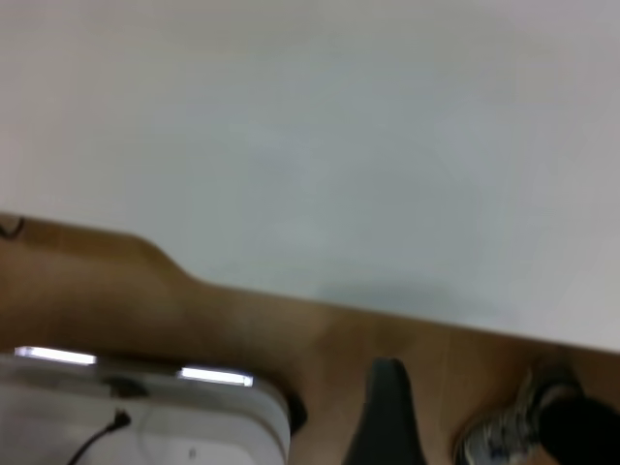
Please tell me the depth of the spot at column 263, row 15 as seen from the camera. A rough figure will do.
424 mm.
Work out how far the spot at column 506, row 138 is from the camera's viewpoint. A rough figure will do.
421 mm.
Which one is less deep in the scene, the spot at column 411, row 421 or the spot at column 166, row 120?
The spot at column 411, row 421.
